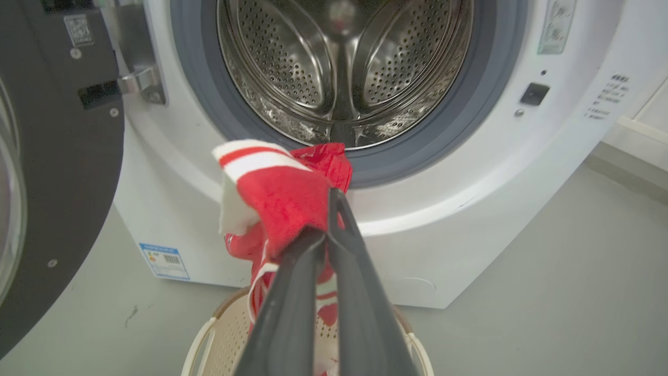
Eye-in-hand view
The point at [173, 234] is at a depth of 42.2 cm.
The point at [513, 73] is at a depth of 26.1 cm.
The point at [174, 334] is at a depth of 47.7 cm.
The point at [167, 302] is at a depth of 51.6 cm.
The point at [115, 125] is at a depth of 24.7 cm.
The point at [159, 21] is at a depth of 24.1 cm.
